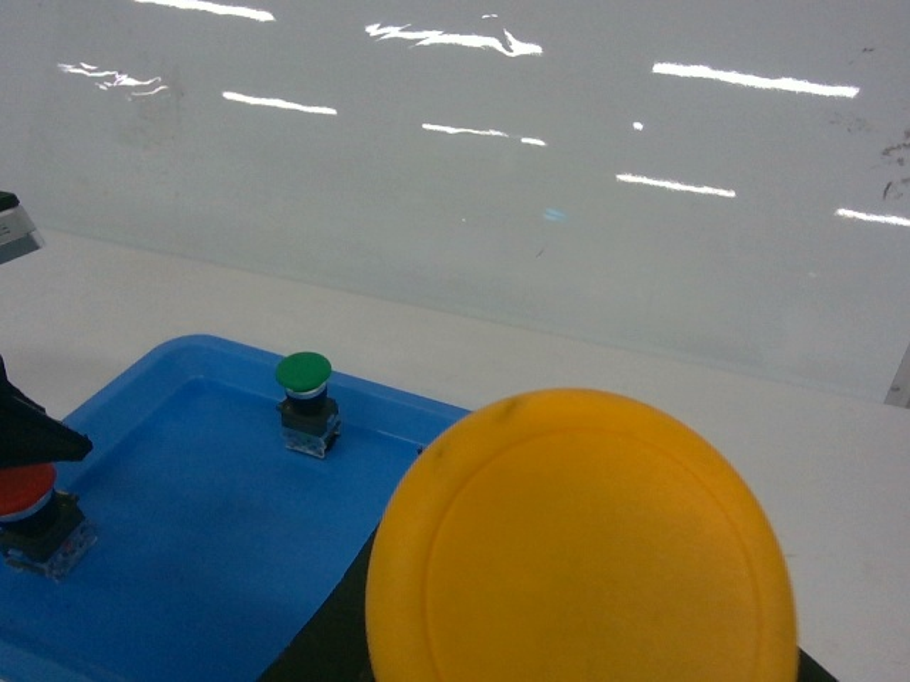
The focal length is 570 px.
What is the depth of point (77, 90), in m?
0.634
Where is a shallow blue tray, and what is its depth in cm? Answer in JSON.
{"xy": [229, 532], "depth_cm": 37.2}
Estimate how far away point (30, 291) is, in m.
0.577
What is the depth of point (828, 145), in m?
0.490
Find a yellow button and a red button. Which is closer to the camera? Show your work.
Yellow button: pixel (570, 539), depth ≈ 6.5 cm
Red button: pixel (23, 483), depth ≈ 30.4 cm
Comparison: 6.5 < 30.4
Closer to the camera: yellow button
